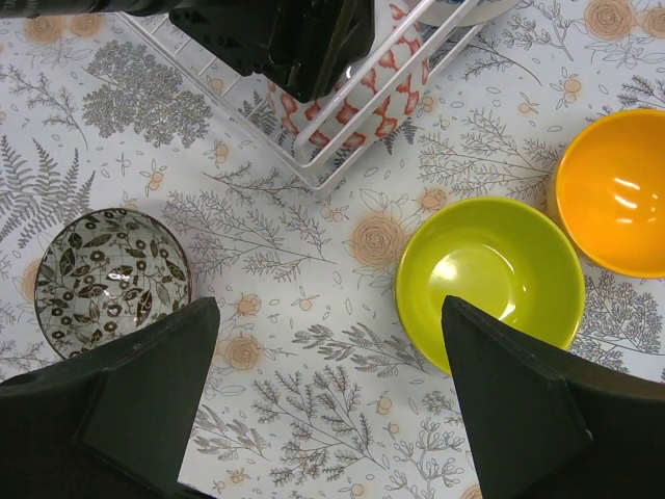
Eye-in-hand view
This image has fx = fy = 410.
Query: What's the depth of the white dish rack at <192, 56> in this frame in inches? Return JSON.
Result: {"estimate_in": 14.1}
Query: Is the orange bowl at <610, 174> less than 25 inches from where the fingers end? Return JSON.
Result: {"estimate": true}
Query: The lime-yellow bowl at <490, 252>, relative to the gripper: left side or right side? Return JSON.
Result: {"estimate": "right"}
